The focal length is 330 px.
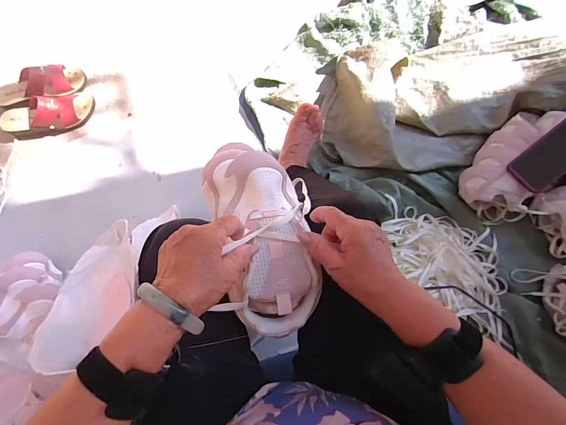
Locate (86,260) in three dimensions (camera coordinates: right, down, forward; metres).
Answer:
(-0.275, 0.067, 0.443)

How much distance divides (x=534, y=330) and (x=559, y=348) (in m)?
0.058

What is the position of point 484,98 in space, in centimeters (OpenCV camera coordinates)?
(49.5, -28.2, 84.8)

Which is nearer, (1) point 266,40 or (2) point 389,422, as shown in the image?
(2) point 389,422

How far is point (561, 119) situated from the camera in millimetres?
719

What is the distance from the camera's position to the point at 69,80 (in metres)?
0.821

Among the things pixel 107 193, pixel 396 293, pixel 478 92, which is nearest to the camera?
pixel 396 293

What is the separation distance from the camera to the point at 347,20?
2.911ft

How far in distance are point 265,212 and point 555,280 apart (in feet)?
2.429

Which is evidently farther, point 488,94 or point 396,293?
point 488,94

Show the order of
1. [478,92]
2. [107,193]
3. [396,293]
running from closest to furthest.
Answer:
[396,293] → [107,193] → [478,92]

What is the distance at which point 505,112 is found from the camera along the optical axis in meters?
0.810

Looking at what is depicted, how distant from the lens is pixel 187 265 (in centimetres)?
27.9

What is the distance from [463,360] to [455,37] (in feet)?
2.894

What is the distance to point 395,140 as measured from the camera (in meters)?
0.808

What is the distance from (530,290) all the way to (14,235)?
1.203m

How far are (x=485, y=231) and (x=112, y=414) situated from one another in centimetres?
83.9

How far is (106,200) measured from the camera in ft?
2.540

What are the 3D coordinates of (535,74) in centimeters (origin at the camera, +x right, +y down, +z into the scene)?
(60.2, -33.0, 82.9)

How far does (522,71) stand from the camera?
853 millimetres

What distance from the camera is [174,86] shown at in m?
0.875

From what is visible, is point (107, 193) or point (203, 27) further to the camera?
point (203, 27)

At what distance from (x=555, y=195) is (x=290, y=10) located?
0.803m
